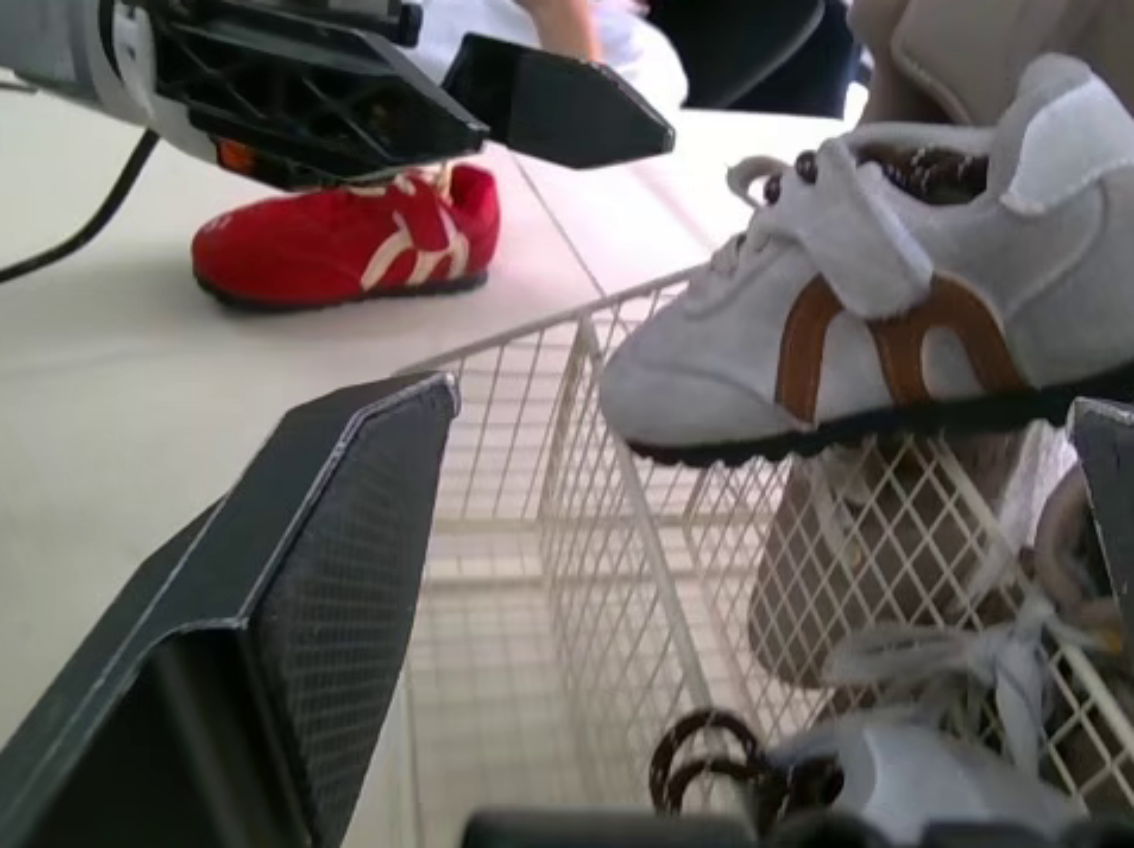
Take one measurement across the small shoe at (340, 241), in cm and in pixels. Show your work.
Real span ~ 15.6 cm
Endpoints: (194, 258), (497, 224)
Span in the image = sqrt((497 - 194)**2 + (258 - 224)**2) = 305 px
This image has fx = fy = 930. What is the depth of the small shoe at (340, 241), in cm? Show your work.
Distance = focal length * real span / span in the image = 930 * 15.6 / 305 = 47.6 cm
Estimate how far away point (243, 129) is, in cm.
21.6
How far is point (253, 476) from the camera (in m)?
0.071
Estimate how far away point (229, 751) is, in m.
0.062
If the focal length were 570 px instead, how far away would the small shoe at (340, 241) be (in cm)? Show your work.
Distance = focal length * real span / span in the image = 570 * 15.6 / 305 = 29.2 cm
